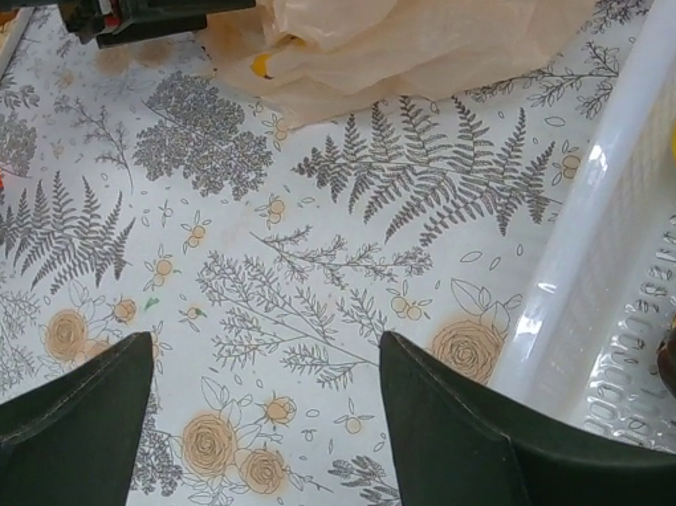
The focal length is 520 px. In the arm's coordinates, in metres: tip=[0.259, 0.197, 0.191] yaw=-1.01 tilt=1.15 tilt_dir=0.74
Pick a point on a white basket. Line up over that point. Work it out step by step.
White basket: pixel (611, 281)
Where the gripper would land: (379, 375)
Offset right in the picture ≈ 0.121 m
Offset up in the picture ≈ 0.042 m
Picture right, in the arm's axes = (cos(yaw), sin(yaw)) = (cos(-1.01), sin(-1.01)) = (0.532, -0.847)
Picture up, in the arm's axes = (-sin(yaw), cos(yaw)) = (0.847, 0.532)
Move = offset right * picture right + offset up * picture up = 0.121 * (0.532, -0.847) + 0.042 * (0.847, 0.532) = (0.100, -0.080) m
Goal = tip + move = (0.259, 0.197) + (0.100, -0.080) = (0.359, 0.117) m
Length of the move = sqrt(0.100^2 + (-0.080)^2) = 0.128 m
Lined up before moving (within 0.02 m)? 0.128 >= 0.02, so no
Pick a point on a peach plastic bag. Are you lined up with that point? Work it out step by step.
Peach plastic bag: pixel (346, 32)
Where the gripper would land: (379, 375)
Offset right in the picture ≈ 0.006 m (measured in the arm's xy plane; from this camera angle, the point appears left of the landing spot)
Offset up in the picture ≈ 0.175 m
Picture right, in the arm's axes = (cos(yaw), sin(yaw)) = (cos(-1.01), sin(-1.01)) = (0.532, -0.847)
Picture up, in the arm's axes = (-sin(yaw), cos(yaw)) = (0.847, 0.532)
Move = offset right * picture right + offset up * picture up = 0.006 * (0.532, -0.847) + 0.175 * (0.847, 0.532) = (0.151, 0.088) m
Goal = tip + move = (0.259, 0.197) + (0.151, 0.088) = (0.410, 0.285) m
Length of the move = sqrt(0.151^2 + 0.088^2) = 0.175 m
Lined up (within 0.02 m)? 0.175 >= 0.02, so no
